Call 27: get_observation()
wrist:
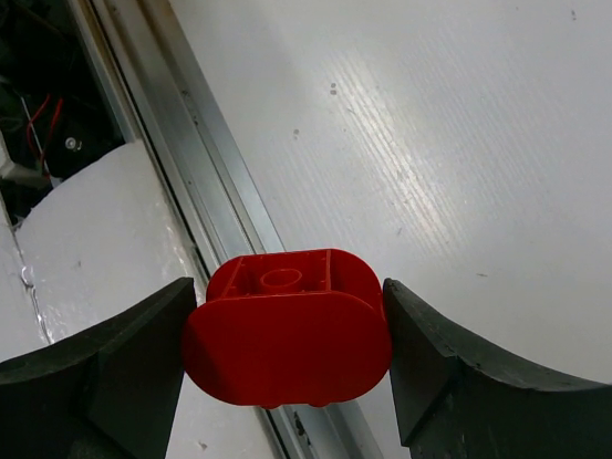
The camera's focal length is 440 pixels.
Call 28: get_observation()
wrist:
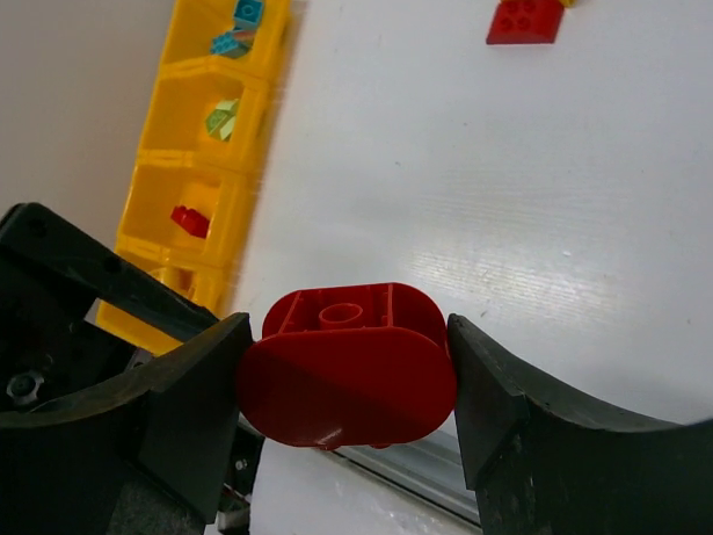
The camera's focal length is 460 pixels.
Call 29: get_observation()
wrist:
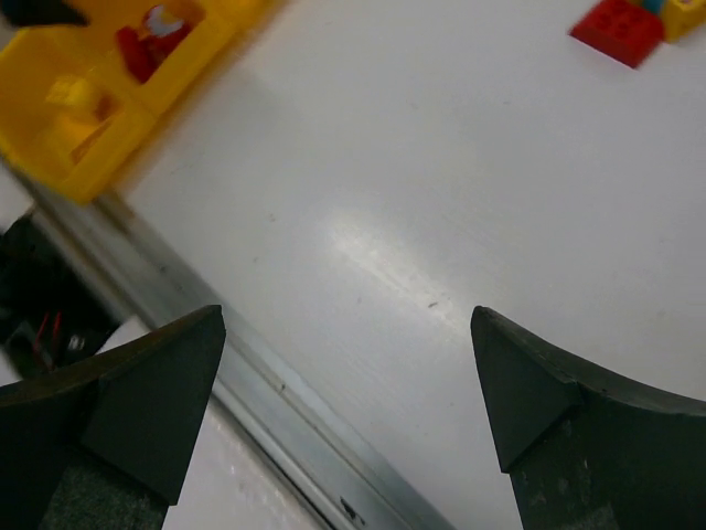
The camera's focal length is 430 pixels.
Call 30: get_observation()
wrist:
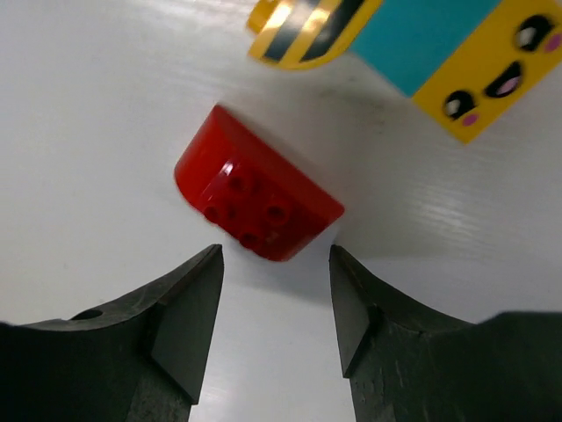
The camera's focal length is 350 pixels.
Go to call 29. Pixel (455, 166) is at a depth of 35cm.
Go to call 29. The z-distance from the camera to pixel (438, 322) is 32cm.
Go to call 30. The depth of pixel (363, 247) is 14cm.
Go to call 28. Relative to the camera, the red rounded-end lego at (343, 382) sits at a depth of 12cm.
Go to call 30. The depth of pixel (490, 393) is 4cm.
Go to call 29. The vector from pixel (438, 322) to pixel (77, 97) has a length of 44cm.
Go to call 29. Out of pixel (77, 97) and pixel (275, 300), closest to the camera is pixel (275, 300).
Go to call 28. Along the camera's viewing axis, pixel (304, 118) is 56cm out.
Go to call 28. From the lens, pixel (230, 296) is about 59cm away.
